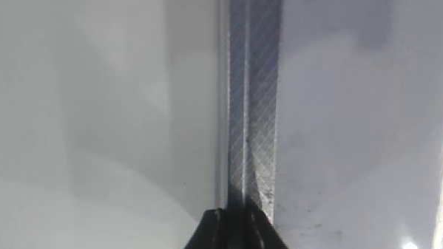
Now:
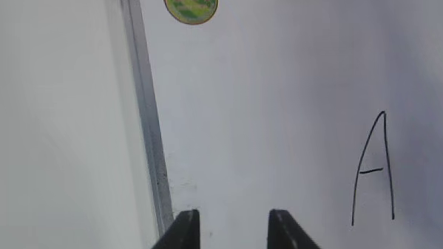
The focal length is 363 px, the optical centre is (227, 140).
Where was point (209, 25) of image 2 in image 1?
out of view
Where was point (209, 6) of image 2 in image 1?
out of view
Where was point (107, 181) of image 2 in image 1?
[119, 155]
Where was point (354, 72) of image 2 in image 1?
out of view
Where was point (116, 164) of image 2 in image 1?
[146, 115]
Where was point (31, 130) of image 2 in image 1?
out of view
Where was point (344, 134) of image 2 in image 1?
out of view
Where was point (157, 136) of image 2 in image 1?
[265, 56]
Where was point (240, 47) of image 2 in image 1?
out of view
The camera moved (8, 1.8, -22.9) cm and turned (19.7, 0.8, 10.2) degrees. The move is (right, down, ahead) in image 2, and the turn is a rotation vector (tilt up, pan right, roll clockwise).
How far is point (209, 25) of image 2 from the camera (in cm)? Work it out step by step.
In image 1: out of view, so can't triangulate
Depth by eye ≈ 37.6 cm
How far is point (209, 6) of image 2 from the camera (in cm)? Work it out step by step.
In image 1: out of view, so can't triangulate
Depth by eye ≈ 37.7 cm
